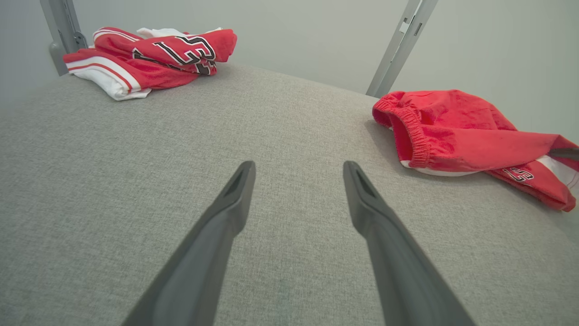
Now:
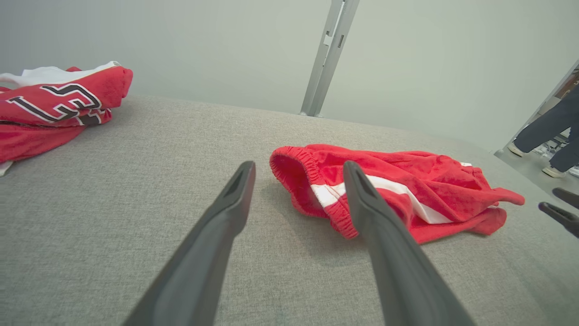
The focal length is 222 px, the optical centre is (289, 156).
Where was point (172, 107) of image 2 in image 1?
[259, 72]
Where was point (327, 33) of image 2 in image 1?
[405, 20]
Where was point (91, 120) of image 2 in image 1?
[204, 70]
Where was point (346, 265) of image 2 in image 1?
[406, 212]
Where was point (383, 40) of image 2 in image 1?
[467, 32]
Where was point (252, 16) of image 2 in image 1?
[333, 0]
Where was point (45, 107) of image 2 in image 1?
[179, 51]
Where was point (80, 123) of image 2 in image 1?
[197, 70]
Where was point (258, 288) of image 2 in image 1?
[330, 207]
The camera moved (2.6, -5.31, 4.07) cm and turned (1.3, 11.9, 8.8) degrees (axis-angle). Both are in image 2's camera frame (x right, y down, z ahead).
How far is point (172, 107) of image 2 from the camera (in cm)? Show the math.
Match in image 1: (259, 72)
Lens distortion: small
Without the rotation = (259, 72) rotated by (-1.3, -11.9, -8.8) degrees = (198, 83)
Parallax in x = 198 - 172 = 26 px
Pixels from centre = 198 - 289 = -91 px
Depth = (focal length * move right - pixels from centre * move ahead) / parallax = (222 * 2.6 - (-91) * 4.07) / 26 = (577.2 - (-370.37)) / 26 = 947.57 / 26 = 36.4 cm
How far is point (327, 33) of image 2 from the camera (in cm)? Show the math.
Match in image 1: (405, 20)
Lens distortion: small
Without the rotation = (405, 20) rotated by (-1.3, -11.9, -8.8) degrees = (331, 25)
Parallax in y = 25 - 33 = -8 px, too small to triangulate
Depth: about 64.0 cm
